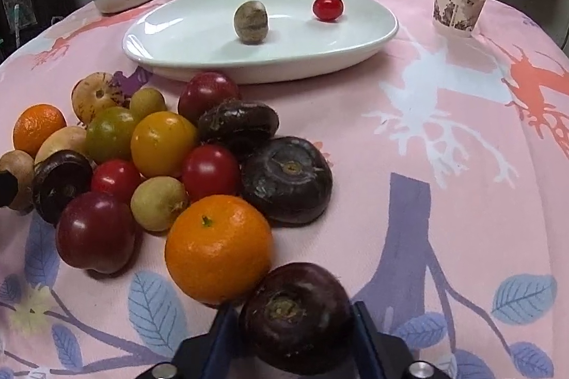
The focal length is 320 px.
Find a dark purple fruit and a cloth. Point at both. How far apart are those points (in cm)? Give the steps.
Dark purple fruit: pixel (297, 318), depth ~ 10.5 cm
Cloth: pixel (492, 222), depth ~ 15.1 cm
Difference across the image ~ 11.4 cm
Depth difference = 15.1 - 10.5 = 4.6 cm
Total distance = sqrt(difference across the image**2 + depth difference**2) = sqrt(11.4**2 + 4.6**2) = 12.3 cm
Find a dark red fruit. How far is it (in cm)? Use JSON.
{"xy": [96, 227], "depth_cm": 11.8}
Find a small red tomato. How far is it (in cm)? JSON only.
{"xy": [210, 167], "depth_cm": 14.4}
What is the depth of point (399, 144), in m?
0.183
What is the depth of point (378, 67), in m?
0.234
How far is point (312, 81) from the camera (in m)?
0.217
